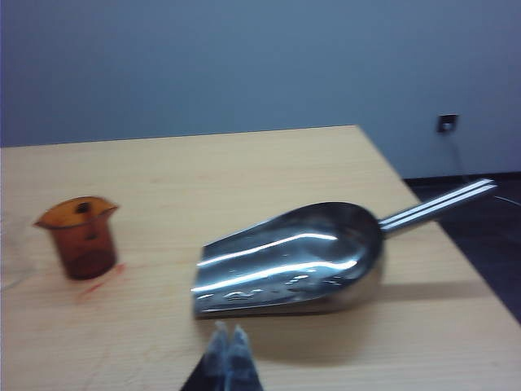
What's the sideways correction so the jaws line up with the steel scoop seen at (293, 264)?
Options: right 3.0 cm | left 3.0 cm
-> right 3.0 cm
Distance the end effector must still advance to draw even with the steel scoop seen at (293, 264)?
Options: 38.6 cm | 18.9 cm | 9.3 cm
-> 18.9 cm
